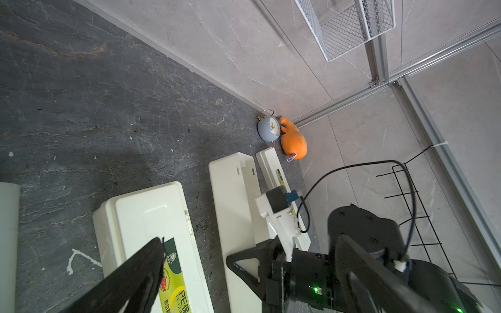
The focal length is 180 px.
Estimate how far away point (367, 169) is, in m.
0.713
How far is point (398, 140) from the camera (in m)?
0.665
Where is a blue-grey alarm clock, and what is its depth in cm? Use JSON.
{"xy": [268, 125], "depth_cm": 61.2}
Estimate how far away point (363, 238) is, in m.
0.171
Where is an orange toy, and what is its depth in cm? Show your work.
Position in the image: (294, 147)
Opposite edges: (281, 140), (301, 134)
Apparent size = sqrt((301 - 281)^2 + (140 - 134)^2) = 21 px
Physical size ≈ 8.6 cm
Distance from the camera = focal length * physical size / apparent size = 180 * 8.6 / 21 = 73.7 cm
